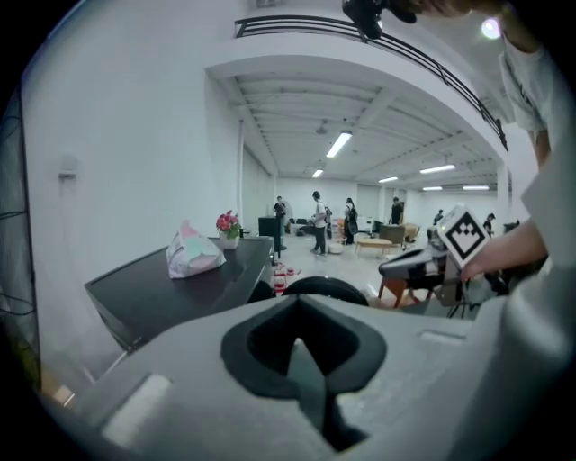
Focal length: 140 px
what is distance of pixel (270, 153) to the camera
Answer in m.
3.600m.
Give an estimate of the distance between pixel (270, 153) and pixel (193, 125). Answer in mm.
3082mm.
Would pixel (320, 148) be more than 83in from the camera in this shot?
Yes.
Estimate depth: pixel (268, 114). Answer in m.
1.884m.
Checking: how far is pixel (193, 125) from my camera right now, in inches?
32.3in.
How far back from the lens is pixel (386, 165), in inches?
141.6in.
